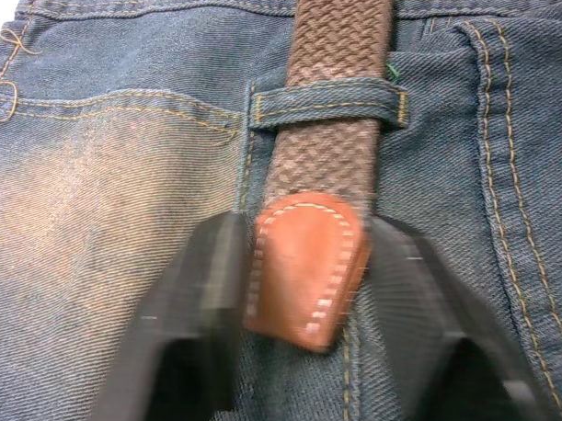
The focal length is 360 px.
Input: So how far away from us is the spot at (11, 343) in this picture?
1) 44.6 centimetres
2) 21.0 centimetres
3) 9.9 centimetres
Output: 3
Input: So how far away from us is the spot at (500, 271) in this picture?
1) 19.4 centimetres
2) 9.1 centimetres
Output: 2
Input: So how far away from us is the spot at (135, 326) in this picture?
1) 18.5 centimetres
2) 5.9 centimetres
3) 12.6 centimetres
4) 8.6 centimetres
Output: 2
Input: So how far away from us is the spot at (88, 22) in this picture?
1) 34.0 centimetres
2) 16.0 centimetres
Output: 2
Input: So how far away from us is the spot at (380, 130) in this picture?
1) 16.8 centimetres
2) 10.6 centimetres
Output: 2
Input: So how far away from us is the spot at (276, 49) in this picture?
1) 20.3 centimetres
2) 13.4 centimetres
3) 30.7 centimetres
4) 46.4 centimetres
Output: 2
